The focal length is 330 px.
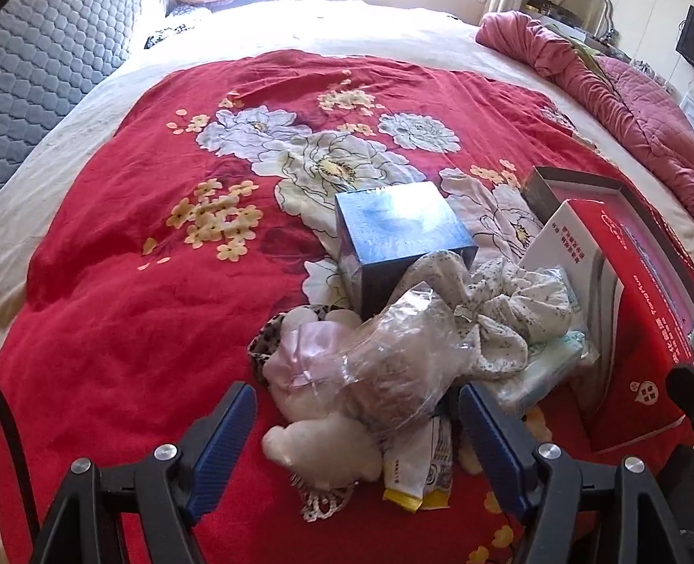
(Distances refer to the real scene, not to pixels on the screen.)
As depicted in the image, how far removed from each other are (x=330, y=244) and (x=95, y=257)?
223 mm

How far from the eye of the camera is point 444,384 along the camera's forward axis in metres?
0.140

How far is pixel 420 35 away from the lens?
32.01 inches

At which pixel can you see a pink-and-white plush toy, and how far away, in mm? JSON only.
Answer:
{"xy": [311, 390], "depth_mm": 155}

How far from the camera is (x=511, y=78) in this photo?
0.648 metres

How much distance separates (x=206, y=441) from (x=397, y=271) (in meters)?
0.136

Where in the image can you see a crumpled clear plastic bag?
(411,342)

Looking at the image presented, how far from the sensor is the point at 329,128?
37.4 centimetres

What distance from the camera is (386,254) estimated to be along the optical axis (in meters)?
0.180

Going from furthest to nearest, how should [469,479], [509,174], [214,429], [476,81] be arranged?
1. [476,81]
2. [509,174]
3. [469,479]
4. [214,429]

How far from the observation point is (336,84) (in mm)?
446

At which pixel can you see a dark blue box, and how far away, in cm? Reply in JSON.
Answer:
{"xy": [401, 231], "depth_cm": 19.2}

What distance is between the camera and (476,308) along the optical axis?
6.64 inches

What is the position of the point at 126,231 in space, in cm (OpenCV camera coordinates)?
(-20.7, -5.0, 25.1)

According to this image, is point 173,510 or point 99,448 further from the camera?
point 99,448

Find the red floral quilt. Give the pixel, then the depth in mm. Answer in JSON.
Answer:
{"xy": [116, 268], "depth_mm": 233}

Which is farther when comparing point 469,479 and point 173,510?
point 469,479

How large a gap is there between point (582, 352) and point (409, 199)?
0.512 feet

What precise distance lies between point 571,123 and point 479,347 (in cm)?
70.1

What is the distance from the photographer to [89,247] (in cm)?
23.3

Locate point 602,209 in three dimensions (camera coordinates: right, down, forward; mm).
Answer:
(206, -63, 198)
